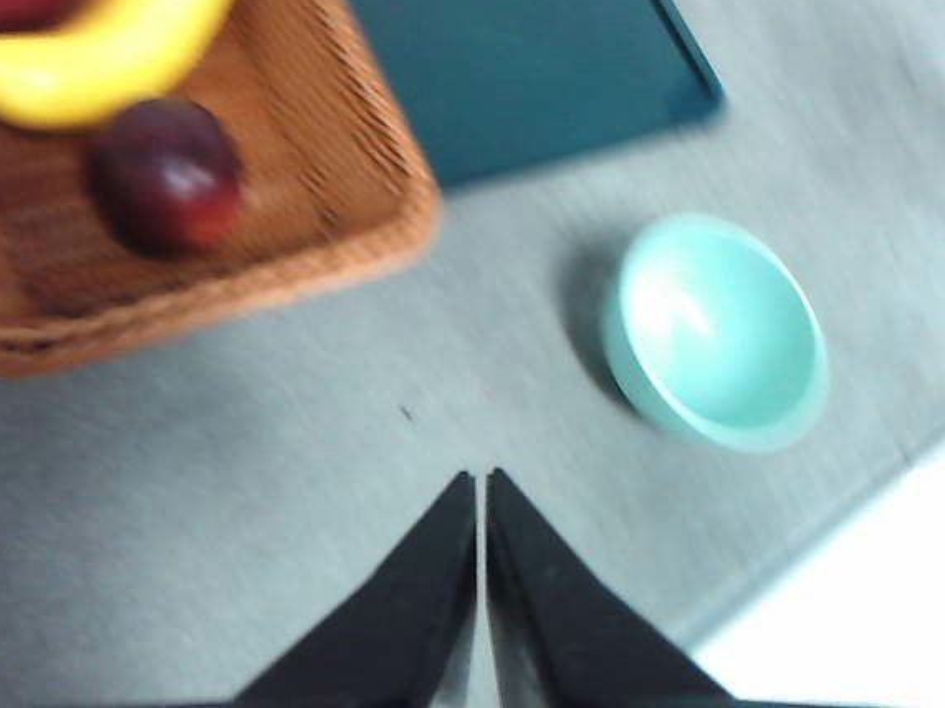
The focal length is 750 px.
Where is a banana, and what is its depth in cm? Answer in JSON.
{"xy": [148, 25], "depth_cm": 31.8}
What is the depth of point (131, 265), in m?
0.323
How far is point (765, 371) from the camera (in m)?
0.412
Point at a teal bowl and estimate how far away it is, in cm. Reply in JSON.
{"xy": [714, 348], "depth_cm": 44.0}
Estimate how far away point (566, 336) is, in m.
0.406
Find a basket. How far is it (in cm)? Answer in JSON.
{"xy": [45, 295], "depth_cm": 30.5}
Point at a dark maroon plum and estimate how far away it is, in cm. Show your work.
Location: (166, 169)
Edge pixels: (165, 100), (165, 253)
Size in the image = 253 - 100 = 153 px
Actual size ~ 6.0 cm
Depth = focal length * actual size / size in the image = 750 * 6.0 / 153 = 29.4 cm
